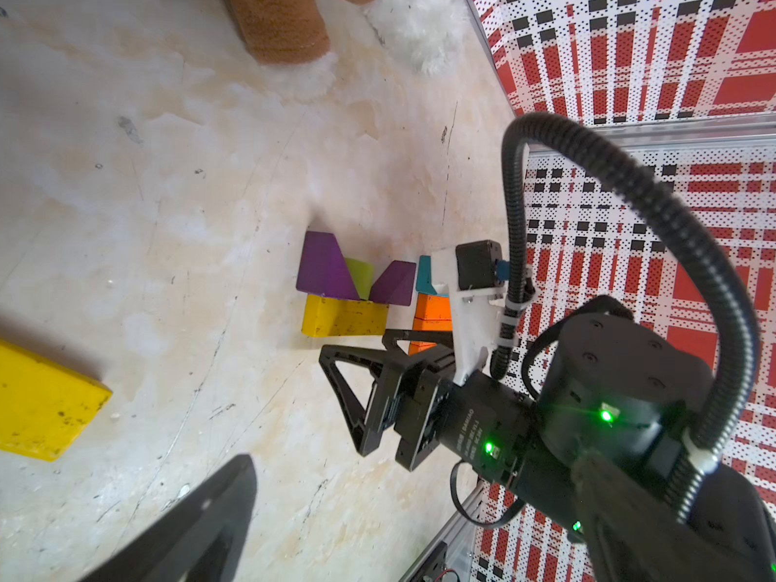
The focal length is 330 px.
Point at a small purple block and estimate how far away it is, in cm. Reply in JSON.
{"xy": [391, 290], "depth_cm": 31.7}
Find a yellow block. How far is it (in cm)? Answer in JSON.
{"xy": [40, 416], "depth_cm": 13.0}
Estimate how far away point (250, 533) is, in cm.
23.4
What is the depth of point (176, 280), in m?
0.175
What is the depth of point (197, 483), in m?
0.199
